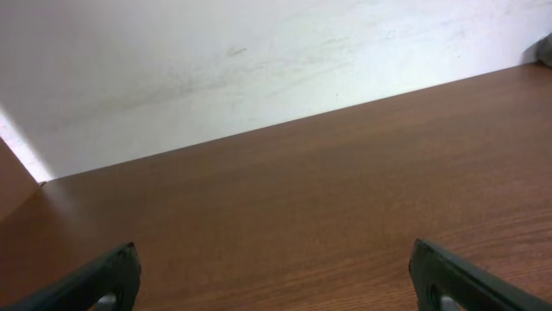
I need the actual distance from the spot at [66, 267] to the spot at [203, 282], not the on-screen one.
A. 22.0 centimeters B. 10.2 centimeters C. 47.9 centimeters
A
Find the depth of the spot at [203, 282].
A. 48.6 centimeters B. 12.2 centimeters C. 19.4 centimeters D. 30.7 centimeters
D
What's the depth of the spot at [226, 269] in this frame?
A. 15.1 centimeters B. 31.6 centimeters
B
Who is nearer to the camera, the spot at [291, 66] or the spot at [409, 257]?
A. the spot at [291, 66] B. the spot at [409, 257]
B
